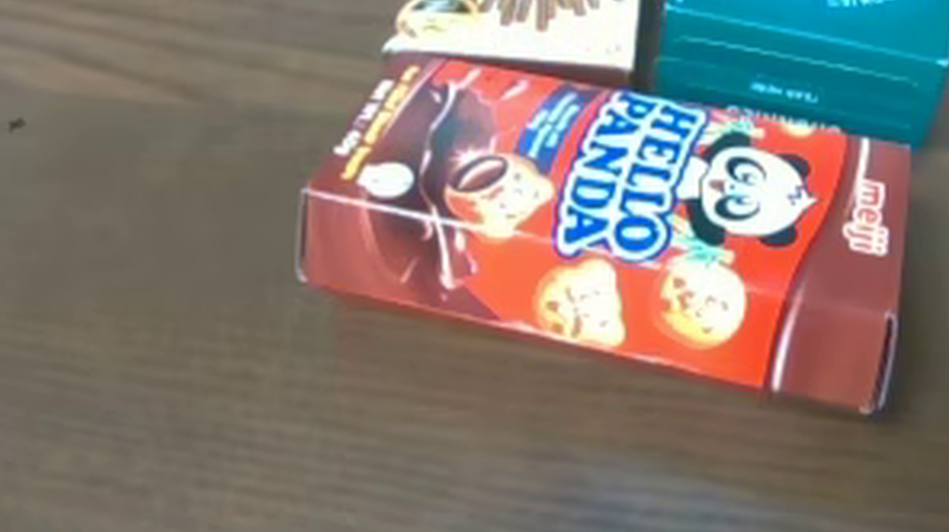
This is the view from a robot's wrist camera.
Q1. Could you tell me the width of the Hello Panda box, in cm?
A1. 6.6 cm

Q2. What length does the Hello Panda box have, in cm?
A2. 14.1 cm

Q3. Camera distance of the Hello Panda box, in cm?
A3. 24.5 cm

